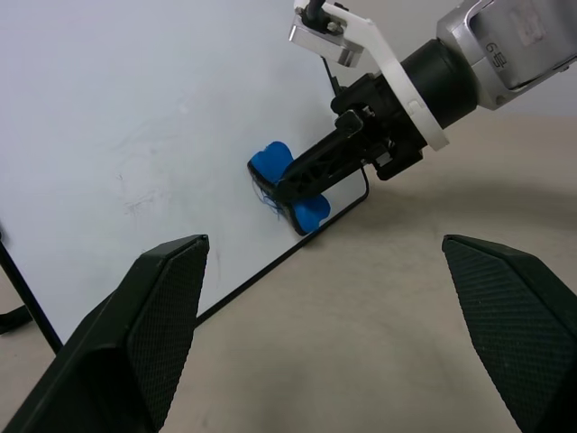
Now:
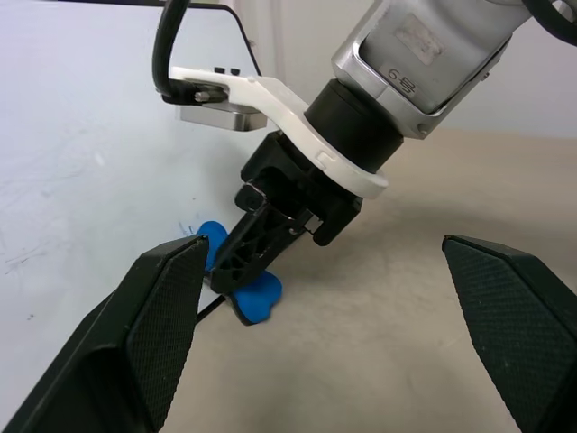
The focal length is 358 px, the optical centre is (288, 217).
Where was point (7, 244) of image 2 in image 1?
[125, 188]
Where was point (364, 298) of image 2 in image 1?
[419, 263]
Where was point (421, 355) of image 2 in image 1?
hidden
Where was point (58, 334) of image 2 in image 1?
hidden
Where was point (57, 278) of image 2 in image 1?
[162, 222]
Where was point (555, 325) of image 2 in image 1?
on the gripper
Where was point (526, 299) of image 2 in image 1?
on the gripper
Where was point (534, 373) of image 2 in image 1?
on the gripper
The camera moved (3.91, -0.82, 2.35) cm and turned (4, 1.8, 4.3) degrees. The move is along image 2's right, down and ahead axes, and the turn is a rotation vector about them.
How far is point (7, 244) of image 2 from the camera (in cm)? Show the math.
Match in image 1: (125, 188)
Lens distortion: small
Corrected for the turn = (125, 188) rotated by (-4, -1.8, -4.3) degrees = (111, 226)
Shift in x = 111 − 7 = 104 px
Pixels from centre = 111 − 288 = -177 px
Depth = (focal length × move right − pixels from centre × move ahead) / shift = (358 × 3.91 − (-177) × 2.35) / 104 = (1399.78 − (-415.95)) / 104 = 1815.73 / 104 = 17.5 cm
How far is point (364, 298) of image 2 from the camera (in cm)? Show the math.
Match in image 1: (419, 263)
Lens distortion: small
Corrected for the turn = (419, 263) rotated by (-4, -1.8, -4.3) degrees = (412, 278)
Shift in x = 412 − 364 = 48 px
Pixels from centre = 412 − 288 = 124 px
Depth = (focal length × move right − pixels from centre × move ahead) / shift = (358 × 3.91 − 124 × 2.35) / 48 = (1399.78 − 291.4) / 48 = 1108.38 / 48 = 23.1 cm
